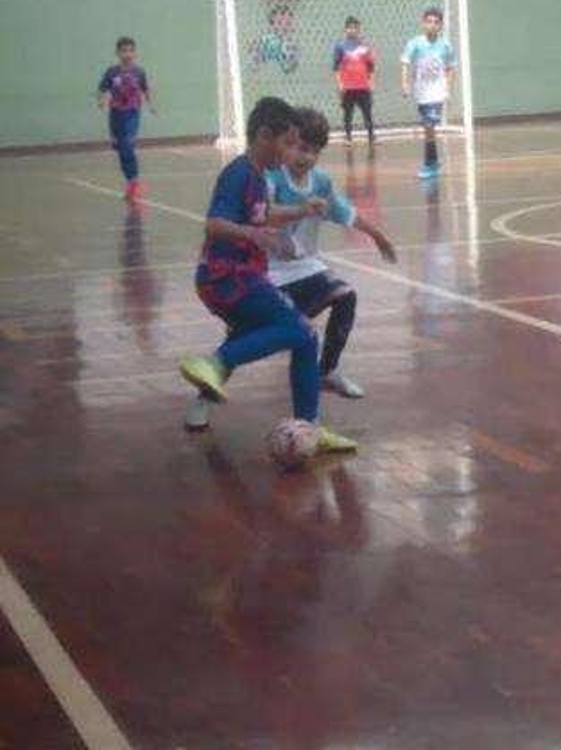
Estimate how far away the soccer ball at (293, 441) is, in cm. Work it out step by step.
Edge pixels: (293, 418), (293, 469)
True span ≈ 21.8 cm
Span in pixels = 469 − 418 = 51 px
Focal length ≈ 2150 px
Depth = focal length × true span / span in pixels = 2150 × 21.8 / 51 = 919.0 cm
